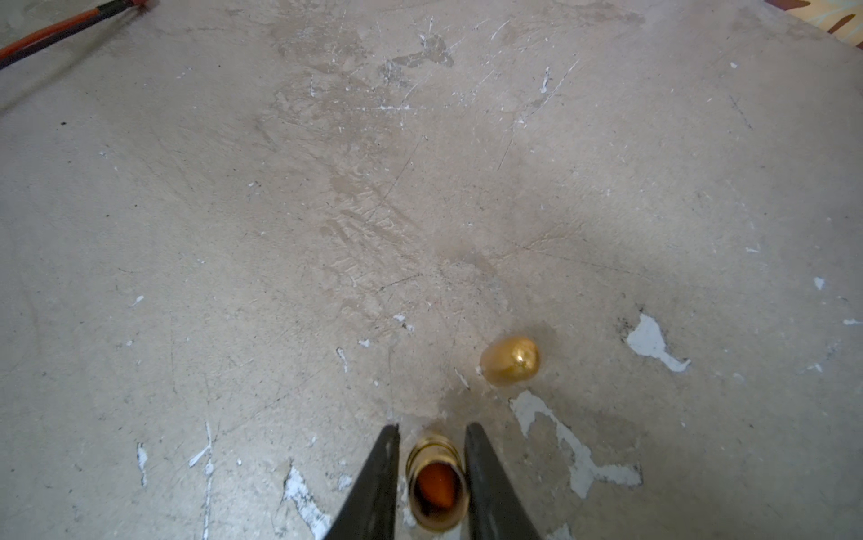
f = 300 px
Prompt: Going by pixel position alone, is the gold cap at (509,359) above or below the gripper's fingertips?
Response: Above

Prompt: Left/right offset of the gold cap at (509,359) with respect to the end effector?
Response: Right by 1 in

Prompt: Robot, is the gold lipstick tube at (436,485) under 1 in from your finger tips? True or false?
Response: True

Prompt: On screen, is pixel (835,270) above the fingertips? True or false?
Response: True

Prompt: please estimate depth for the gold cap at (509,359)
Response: 5 in

